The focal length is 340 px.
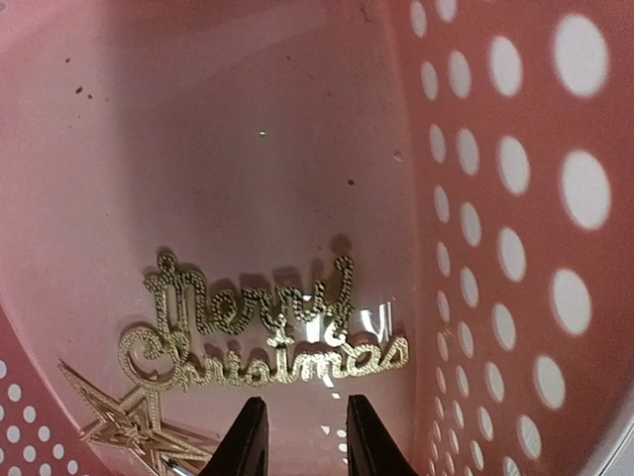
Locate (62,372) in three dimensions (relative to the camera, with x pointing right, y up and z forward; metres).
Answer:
(-0.124, -0.067, 0.130)

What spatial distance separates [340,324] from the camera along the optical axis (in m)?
0.116

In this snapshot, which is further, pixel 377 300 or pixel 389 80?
pixel 377 300

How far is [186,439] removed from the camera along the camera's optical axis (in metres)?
0.143

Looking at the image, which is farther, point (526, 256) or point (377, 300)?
point (377, 300)

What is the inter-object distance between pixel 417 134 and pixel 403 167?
0.012 m

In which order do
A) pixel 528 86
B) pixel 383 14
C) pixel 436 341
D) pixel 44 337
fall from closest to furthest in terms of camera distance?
pixel 528 86 < pixel 383 14 < pixel 436 341 < pixel 44 337

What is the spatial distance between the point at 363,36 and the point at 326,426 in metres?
0.150

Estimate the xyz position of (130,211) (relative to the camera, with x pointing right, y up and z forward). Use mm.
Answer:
(-60, 9, 103)

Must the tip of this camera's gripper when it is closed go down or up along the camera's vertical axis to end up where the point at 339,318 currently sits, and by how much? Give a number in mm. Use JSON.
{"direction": "up", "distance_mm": 24}

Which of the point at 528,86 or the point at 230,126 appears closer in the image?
the point at 528,86

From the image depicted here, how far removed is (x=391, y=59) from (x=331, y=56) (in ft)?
0.056

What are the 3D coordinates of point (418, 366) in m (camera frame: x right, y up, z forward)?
(0.042, -0.050, 0.122)

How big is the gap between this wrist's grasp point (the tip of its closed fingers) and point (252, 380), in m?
0.040

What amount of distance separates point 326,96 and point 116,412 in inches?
6.62

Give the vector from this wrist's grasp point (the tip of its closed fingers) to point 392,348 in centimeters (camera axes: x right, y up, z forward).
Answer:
(3.1, 1.1, 2.6)

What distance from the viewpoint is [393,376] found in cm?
12.4

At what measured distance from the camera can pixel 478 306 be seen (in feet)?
0.227

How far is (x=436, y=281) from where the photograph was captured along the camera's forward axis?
9.6 cm

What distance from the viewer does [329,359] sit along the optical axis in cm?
12.1

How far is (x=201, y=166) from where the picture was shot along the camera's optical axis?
9.8 centimetres

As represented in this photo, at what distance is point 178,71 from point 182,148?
0.92 inches

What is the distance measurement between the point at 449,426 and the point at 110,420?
0.159m

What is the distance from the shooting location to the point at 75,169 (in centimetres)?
9.8

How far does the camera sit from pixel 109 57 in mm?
85

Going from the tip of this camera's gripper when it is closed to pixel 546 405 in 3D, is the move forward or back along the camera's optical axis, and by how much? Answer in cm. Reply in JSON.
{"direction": "back", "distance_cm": 5.0}

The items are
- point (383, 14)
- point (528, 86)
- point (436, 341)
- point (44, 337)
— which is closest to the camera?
point (528, 86)
